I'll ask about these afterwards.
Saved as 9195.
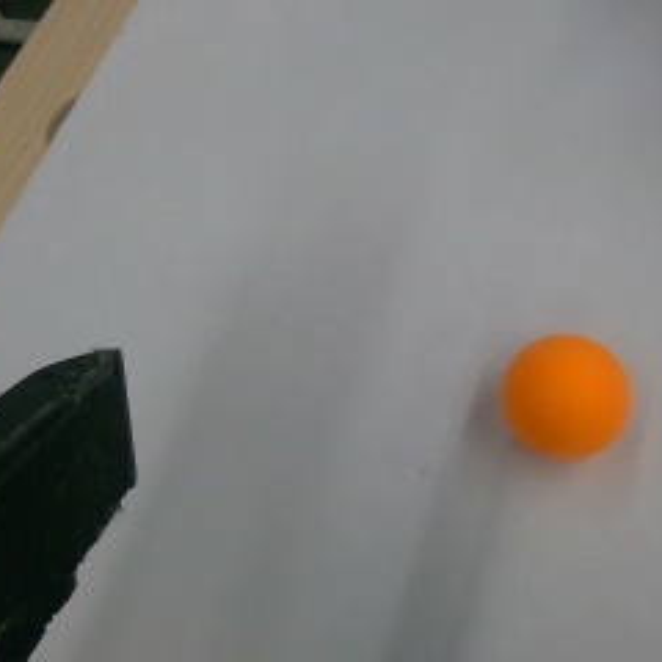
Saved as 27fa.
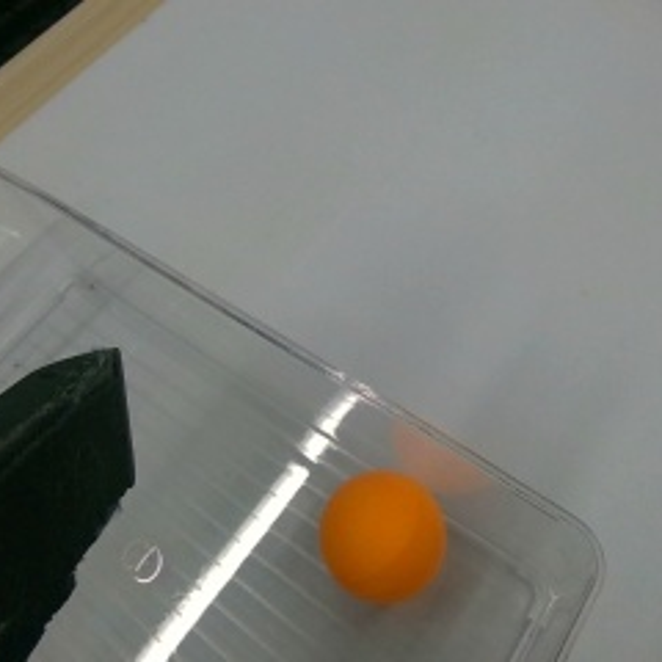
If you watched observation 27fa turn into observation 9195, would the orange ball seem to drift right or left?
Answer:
right
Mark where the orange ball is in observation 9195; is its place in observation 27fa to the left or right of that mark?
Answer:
left
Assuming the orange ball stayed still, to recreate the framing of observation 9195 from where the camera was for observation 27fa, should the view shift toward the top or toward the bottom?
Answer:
toward the bottom
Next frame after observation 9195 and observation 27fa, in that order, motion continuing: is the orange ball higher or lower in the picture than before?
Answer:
lower
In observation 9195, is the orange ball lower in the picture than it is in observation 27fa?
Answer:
no
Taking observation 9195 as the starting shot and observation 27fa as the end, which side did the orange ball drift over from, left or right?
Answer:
right
